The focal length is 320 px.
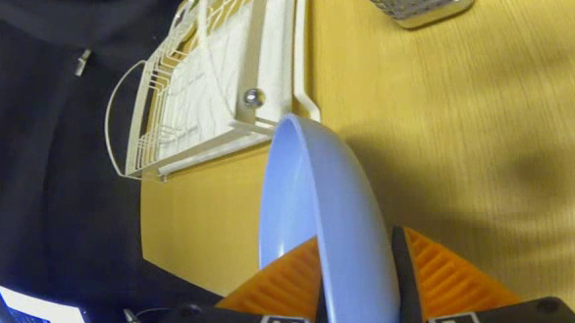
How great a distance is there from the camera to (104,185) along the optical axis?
2.896 ft

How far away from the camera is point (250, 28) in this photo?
9.40 inches

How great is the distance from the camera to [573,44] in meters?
0.119

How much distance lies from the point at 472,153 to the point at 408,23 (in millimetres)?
122

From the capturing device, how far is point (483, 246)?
163mm

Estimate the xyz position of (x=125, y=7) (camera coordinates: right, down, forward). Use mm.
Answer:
(-565, -511, 830)

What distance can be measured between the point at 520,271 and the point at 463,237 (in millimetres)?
46

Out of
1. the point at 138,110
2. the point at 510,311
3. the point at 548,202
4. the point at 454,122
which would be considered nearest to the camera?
the point at 510,311

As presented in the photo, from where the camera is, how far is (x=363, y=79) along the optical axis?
251 mm

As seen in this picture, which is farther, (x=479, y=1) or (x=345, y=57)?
(x=345, y=57)

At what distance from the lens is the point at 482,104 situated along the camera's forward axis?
0.563ft

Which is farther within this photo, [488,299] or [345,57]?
[345,57]

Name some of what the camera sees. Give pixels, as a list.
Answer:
- pale blue plate (324,232)
- white dish rack (215,65)

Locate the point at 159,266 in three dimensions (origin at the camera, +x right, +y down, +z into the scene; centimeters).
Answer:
(-26.9, 24.8, 58.4)

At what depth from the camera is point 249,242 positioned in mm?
338

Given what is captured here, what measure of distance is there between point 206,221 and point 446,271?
1.187 ft

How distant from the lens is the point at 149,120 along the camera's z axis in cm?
68.5

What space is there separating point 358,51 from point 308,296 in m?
0.235
